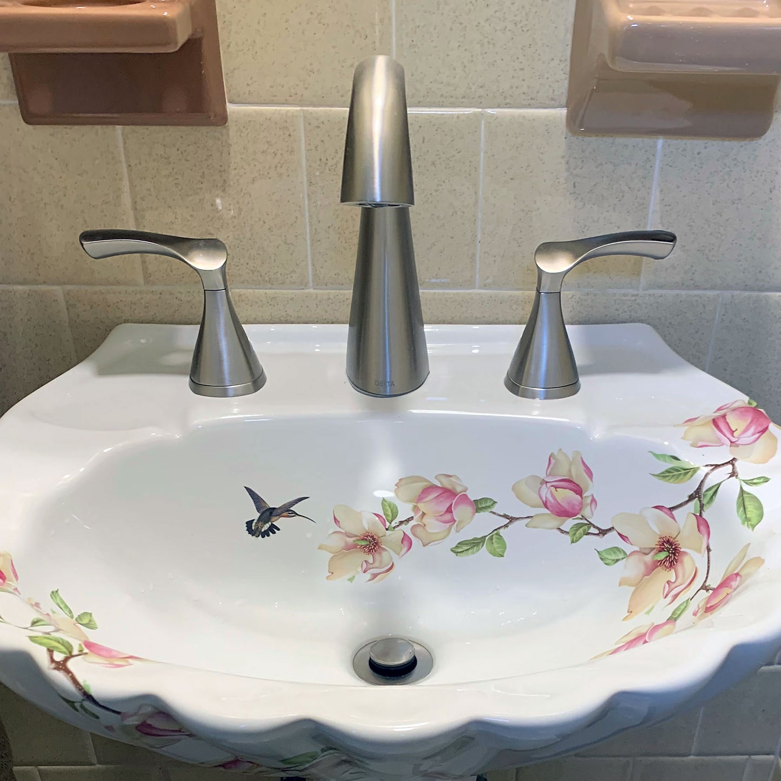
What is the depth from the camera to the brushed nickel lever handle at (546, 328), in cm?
56.3
